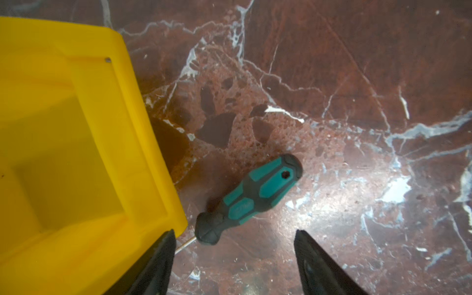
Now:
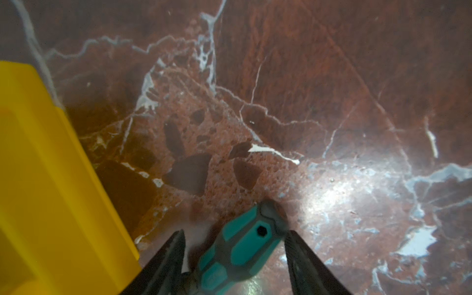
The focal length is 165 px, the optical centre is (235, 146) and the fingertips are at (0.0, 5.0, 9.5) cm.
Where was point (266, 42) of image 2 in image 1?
[282, 28]
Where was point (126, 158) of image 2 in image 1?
[168, 116]
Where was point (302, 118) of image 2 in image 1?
[307, 85]
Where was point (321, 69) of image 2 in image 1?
[322, 49]
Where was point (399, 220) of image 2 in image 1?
[381, 171]
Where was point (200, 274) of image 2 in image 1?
[228, 208]
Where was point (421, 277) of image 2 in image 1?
[400, 222]
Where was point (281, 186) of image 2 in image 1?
[289, 141]
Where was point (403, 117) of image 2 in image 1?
[382, 86]
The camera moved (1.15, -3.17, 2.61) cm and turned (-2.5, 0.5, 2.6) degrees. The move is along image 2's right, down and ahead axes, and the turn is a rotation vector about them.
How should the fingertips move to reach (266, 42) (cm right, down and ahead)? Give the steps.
Same point in image 1: (282, 28)
Lens distortion: small, but non-square pixels can throw off triangulation
Depth by eye ≈ 7.7 cm
Right of the camera ≈ 1.4 cm
Down from the camera ≈ -4.5 cm
Offset = (right, down, depth) − fingertips = (1.4, -4.5, 7.7) − (0.0, 5.0, 9.5) = (1.4, -9.5, -1.8) cm
If I closed now, would that point be between the fingertips? no
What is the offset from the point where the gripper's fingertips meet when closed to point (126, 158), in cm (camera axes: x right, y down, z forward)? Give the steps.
Same point in image 1: (168, 116)
Lens distortion: small
Corrected for the turn = (168, 116) rotated by (2.5, -0.5, -2.6) degrees = (164, 112)
Shift in y = 112 − 158 = -46 px
Pixels from centre = 112 − 146 = -34 px
Depth = (focal length × move down − pixels from centre × move ahead) / shift = (165 × (-3.17) − (-34) × 2.61) / (-46) = (-523.05 − (-88.74)) / (-46) = -434.31 / (-46) = 9.4 cm
Right of the camera = (x − centre x) × depth / focal length = (126 − 235) × 9.4 / 165 = -6.2 cm
Down from the camera = (y − centre y) × depth / focal length = (158 − 146) × 9.4 / 165 = 0.7 cm
Offset = (right, down, depth) − fingertips = (-6.2, 0.7, 9.4) − (0.0, 5.0, 9.5) = (-6.2, -4.3, -0.1) cm
If I closed now, would that point be between the fingertips? no
